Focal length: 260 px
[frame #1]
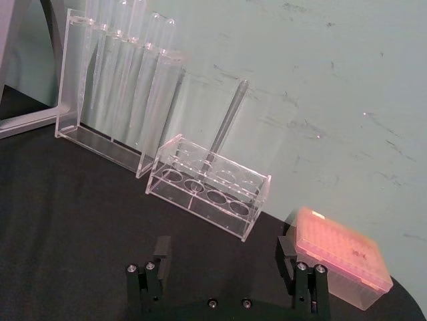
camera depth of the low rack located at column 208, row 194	410 mm
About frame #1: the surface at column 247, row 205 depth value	420 mm
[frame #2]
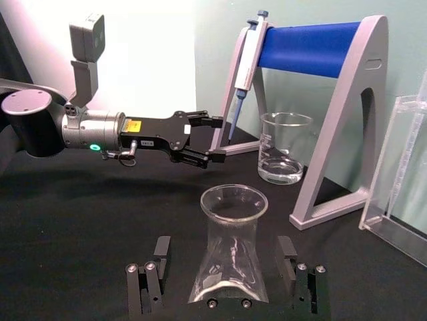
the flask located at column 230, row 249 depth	174 mm
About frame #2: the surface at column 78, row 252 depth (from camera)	333 mm
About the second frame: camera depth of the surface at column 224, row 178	513 mm
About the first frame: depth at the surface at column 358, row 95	339 mm
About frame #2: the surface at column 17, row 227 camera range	380 mm
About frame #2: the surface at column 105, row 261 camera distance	320 mm
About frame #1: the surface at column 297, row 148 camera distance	386 mm
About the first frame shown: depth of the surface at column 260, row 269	325 mm
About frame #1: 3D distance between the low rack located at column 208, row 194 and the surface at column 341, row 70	252 mm
